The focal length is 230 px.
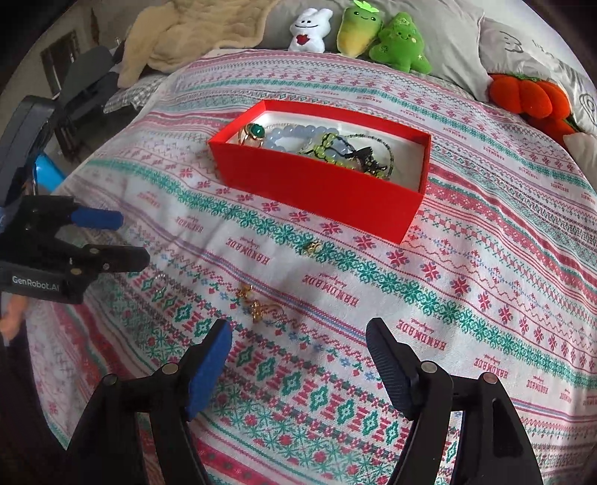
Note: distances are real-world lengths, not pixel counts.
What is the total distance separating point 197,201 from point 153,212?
0.051m

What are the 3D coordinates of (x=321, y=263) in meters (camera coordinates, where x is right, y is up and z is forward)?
(0.016, -0.001, 0.164)

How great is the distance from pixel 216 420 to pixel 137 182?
0.258 meters

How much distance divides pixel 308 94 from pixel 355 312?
0.325m

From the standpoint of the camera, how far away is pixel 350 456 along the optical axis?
94 millimetres

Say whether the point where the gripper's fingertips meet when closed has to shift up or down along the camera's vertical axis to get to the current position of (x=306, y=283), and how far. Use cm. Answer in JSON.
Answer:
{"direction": "up", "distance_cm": 2.2}

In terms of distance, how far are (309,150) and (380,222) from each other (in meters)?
0.087

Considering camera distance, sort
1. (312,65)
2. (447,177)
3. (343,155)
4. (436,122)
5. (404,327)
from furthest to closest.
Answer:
1. (312,65)
2. (436,122)
3. (447,177)
4. (343,155)
5. (404,327)

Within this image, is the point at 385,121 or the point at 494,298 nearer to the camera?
the point at 494,298

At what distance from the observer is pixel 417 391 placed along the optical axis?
0.062 m

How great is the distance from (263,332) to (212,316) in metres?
0.039

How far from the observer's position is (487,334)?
0.125m

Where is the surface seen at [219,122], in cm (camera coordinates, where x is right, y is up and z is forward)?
(-11.3, 19.9, 26.8)

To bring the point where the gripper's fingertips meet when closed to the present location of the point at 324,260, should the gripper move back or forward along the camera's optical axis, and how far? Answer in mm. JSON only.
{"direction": "forward", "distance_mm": 35}

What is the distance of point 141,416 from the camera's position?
0.328 ft

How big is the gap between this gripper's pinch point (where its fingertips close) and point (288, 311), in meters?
0.022

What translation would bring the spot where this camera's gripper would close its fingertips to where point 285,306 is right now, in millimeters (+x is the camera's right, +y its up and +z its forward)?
(-10, 7, 22)

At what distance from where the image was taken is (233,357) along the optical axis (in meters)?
0.135

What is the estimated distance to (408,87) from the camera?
279 mm

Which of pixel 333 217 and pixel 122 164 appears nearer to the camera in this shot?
pixel 333 217

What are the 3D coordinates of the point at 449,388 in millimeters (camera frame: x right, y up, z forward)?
(51, -43, 57)

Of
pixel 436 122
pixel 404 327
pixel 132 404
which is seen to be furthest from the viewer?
pixel 436 122

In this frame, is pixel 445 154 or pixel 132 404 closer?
pixel 132 404

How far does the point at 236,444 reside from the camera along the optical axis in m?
0.097

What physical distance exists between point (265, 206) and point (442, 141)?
262mm

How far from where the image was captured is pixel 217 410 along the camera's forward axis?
0.354 feet

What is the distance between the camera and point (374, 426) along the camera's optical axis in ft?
0.346
